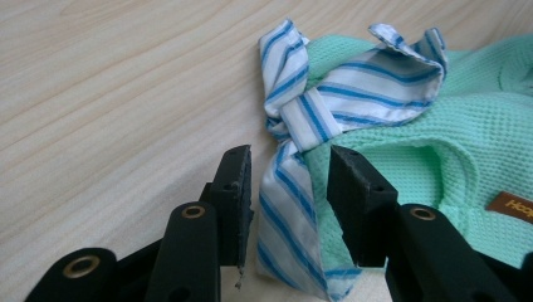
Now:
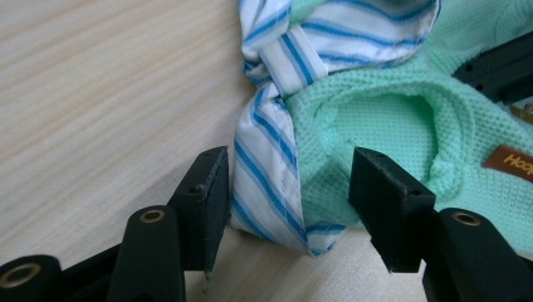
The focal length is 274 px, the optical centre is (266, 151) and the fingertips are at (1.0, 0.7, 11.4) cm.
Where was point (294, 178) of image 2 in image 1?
[313, 231]
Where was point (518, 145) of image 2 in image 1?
[518, 191]
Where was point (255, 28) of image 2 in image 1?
[276, 87]
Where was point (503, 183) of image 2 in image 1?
[506, 225]
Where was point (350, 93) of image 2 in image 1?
[361, 149]
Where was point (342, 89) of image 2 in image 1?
[354, 146]
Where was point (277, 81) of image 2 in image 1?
[295, 138]
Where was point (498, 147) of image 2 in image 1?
[500, 193]
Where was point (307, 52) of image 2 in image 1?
[322, 112]
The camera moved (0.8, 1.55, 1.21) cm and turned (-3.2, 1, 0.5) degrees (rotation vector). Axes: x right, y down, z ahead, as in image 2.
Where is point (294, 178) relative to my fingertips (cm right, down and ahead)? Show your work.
Same point in image 1: (313, 231)
Lens distortion: small
Without the rotation = (313, 231) rotated by (3.2, -1, -0.5) degrees = (308, 214)
Shift in y = 214 - 178 = 36 px
Pixels from centre = 214 - 151 = 63 px
Depth = (focal length * move down - pixels from centre * move ahead) / shift = (274 * 1.55 - 63 * 1.21) / 36 = (424.7 - 76.23) / 36 = 348.47 / 36 = 9.7 cm
Right of the camera = (x - centre x) * depth / focal length = (294 - 266) * 9.7 / 274 = 1.0 cm
Down from the camera = (y - centre y) * depth / focal length = (178 - 151) * 9.7 / 274 = 1.0 cm
From the fingertips = (right, down, depth) - fingertips = (1.0, 1.0, 9.7) - (1.0, 0.7, 11.4) = (0.0, 0.3, -1.7) cm
Between the fingers? yes
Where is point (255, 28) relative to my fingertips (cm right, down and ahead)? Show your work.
Same point in image 1: (276, 87)
Lens distortion: small
Without the rotation = (276, 87) rotated by (3.2, -1, -0.5) degrees = (271, 71)
Shift in y = 71 - 28 = 43 px
Pixels from centre = 71 - 151 = -80 px
Depth = (focal length * move down - pixels from centre * move ahead) / shift = (274 * 1.55 - (-80) * 1.21) / 43 = (424.7 - (-96.8)) / 43 = 521.5 / 43 = 12.1 cm
Right of the camera = (x - centre x) * depth / focal length = (255 - 266) * 12.1 / 274 = -0.5 cm
Down from the camera = (y - centre y) * depth / focal length = (28 - 151) * 12.1 / 274 = -5.4 cm
From the fingertips = (right, down, depth) - fingertips = (-0.5, -5.4, 12.1) - (1.0, 0.7, 11.4) = (-1.5, -6.1, 0.7) cm
Between the fingers? no
